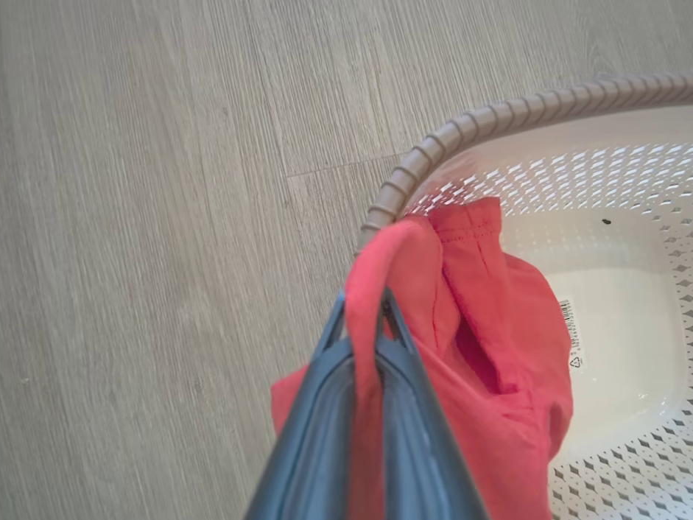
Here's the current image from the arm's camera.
How much distance separates the camera from the spot at (615, 311)? Roughly is fine.
Answer:
Approximately 11 inches.
Please tell me the depth of the spot at (260, 205) as seen from the camera. Roughly is fine.
Answer:
Approximately 11 inches.
From this vantage point, how far off is the spot at (189, 491)? Roughly is fine.
Answer:
Approximately 11 inches.
What's the range from the camera to the spot at (58, 460)? Roughly is fine.
Answer:
Approximately 11 inches.
